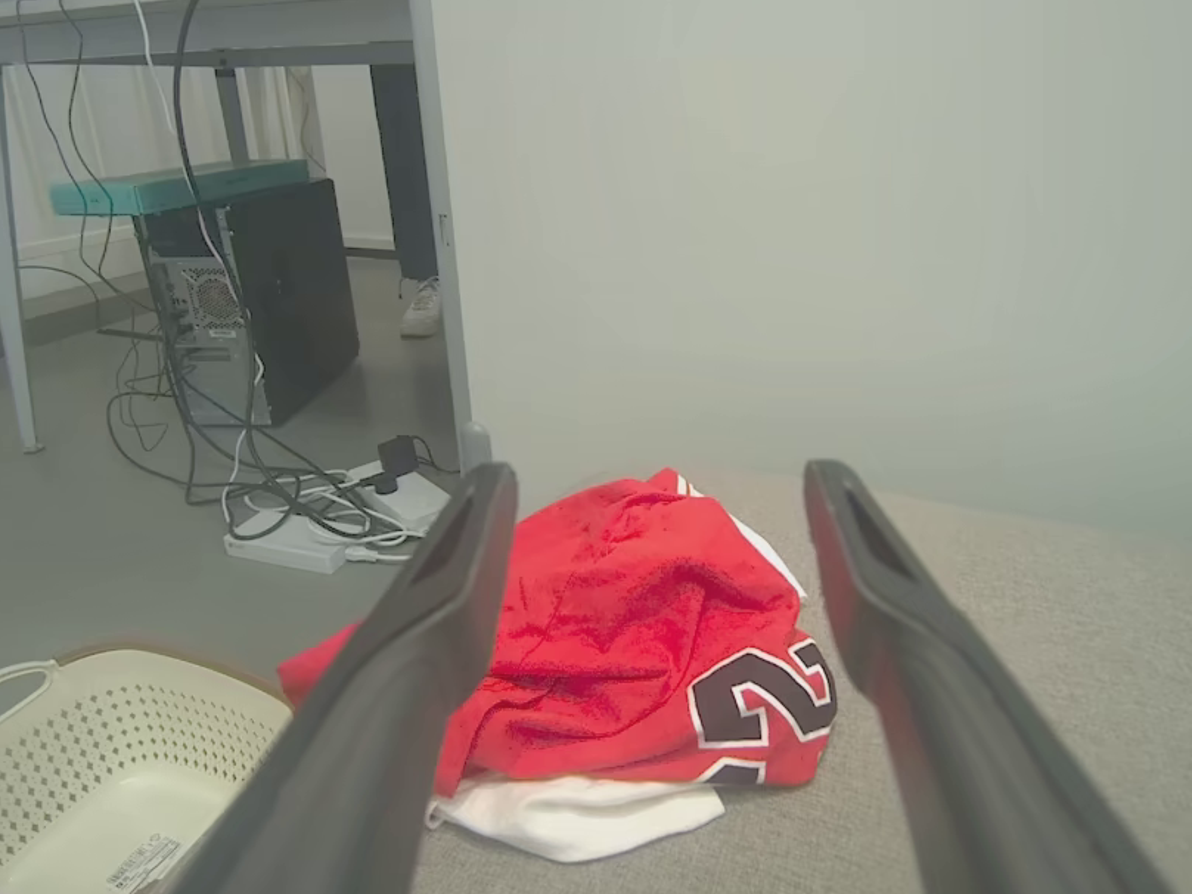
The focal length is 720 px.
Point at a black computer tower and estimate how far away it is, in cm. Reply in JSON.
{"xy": [276, 235], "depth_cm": 159.9}
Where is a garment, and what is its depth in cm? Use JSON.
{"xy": [655, 682], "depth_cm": 29.9}
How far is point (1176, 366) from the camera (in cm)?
67.6
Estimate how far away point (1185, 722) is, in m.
0.310
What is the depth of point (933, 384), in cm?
75.7
